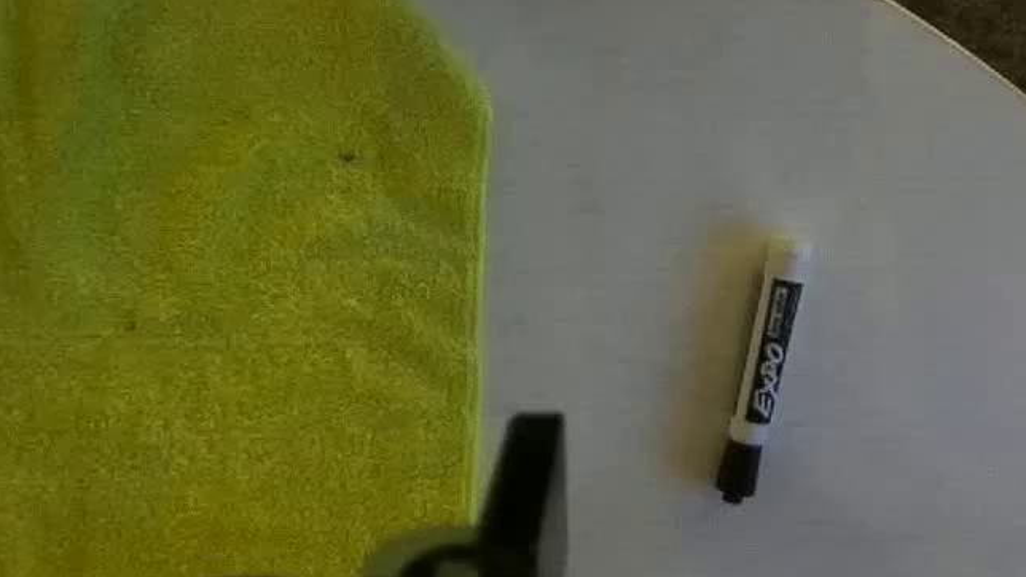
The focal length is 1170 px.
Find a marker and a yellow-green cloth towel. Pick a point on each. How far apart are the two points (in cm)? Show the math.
Marker: pixel (787, 260), depth ≈ 51.9 cm
Yellow-green cloth towel: pixel (64, 157), depth ≈ 46.0 cm
Gap across the image ≈ 29.3 cm
Depth gap = 51.9 − 46.0 = 5.9 cm
Total distance = √(gap across the image² + depth gap²) = √(29.3² + 5.9²) = 29.9 cm
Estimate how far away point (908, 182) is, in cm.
52.3
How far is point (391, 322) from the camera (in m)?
0.494
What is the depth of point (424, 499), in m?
0.509
